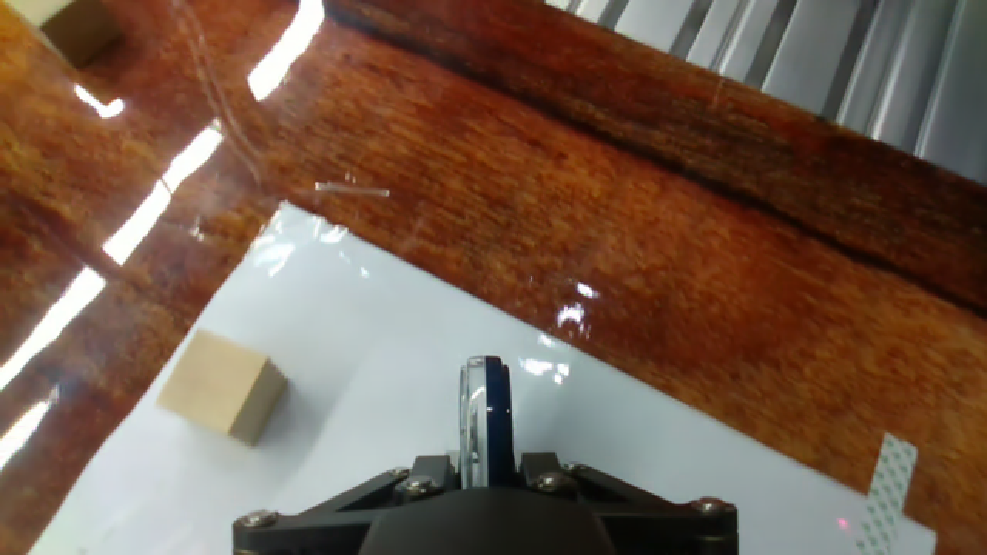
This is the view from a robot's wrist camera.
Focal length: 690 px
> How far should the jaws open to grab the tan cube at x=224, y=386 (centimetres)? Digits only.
4
